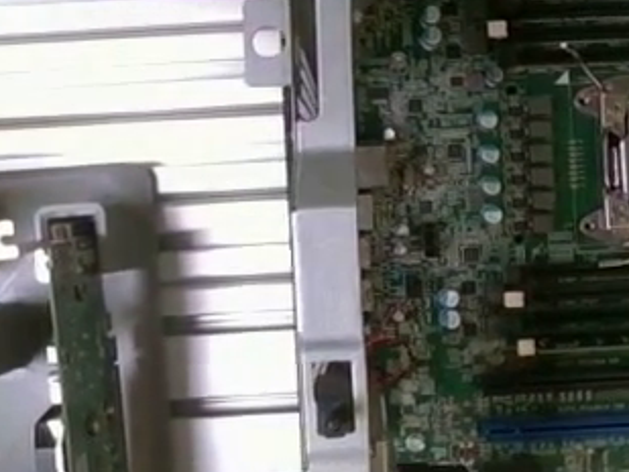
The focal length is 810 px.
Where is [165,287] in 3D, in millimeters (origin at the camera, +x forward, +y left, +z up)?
(383, 69, -24)

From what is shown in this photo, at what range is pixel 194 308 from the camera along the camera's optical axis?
38.2 centimetres

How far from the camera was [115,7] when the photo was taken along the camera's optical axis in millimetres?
383

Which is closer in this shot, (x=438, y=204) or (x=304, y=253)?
(x=304, y=253)

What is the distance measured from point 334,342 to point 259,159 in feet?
0.608

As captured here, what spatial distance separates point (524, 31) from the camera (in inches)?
13.63

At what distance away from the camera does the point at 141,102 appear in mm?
383

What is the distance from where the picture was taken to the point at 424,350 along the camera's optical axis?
354mm

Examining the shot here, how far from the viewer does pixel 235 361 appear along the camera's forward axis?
1.249 ft

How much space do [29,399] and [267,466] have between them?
11.4cm

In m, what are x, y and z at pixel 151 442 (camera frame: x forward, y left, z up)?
(0.379, 0.075, -0.096)

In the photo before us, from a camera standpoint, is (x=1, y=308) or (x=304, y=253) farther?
(x=1, y=308)

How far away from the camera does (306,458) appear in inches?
8.29

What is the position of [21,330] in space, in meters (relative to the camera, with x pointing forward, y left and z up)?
(0.376, 0.133, -0.043)

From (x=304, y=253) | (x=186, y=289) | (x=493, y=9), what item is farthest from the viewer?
(x=186, y=289)

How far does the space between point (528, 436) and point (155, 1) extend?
261mm

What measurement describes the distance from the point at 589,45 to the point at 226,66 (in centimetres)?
16.5

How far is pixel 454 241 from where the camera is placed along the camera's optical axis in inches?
13.83

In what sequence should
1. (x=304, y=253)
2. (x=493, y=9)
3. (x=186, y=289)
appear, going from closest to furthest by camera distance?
(x=304, y=253)
(x=493, y=9)
(x=186, y=289)

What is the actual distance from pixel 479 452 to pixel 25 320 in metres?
0.216

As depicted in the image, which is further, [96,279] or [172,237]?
[172,237]

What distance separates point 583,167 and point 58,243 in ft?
0.721

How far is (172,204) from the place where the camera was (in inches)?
15.04
